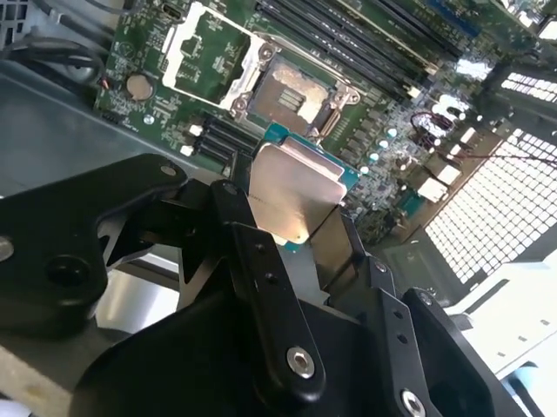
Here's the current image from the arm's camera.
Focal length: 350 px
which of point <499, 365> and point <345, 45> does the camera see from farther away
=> That's point <499, 365>.
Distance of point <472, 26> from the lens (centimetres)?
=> Close to 25.3 centimeters.
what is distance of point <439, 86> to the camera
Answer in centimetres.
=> About 29.1 centimeters from the camera.
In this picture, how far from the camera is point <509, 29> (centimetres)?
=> 21.9 centimeters or so.
